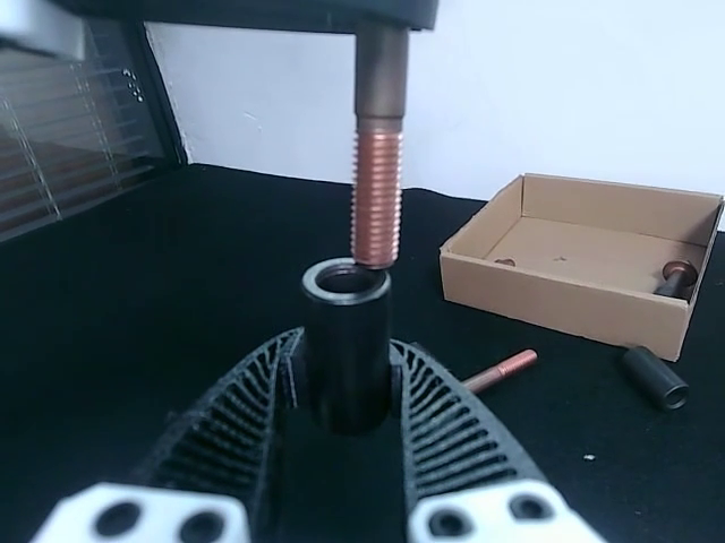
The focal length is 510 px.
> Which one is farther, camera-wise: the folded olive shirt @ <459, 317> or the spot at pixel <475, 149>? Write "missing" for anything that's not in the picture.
missing
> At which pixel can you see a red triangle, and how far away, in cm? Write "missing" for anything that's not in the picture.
missing
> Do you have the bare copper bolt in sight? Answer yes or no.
Yes
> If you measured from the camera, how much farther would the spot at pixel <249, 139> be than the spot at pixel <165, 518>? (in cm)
About 58.2 centimeters
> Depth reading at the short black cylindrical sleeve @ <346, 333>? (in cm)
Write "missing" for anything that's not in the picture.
About 10.9 centimeters
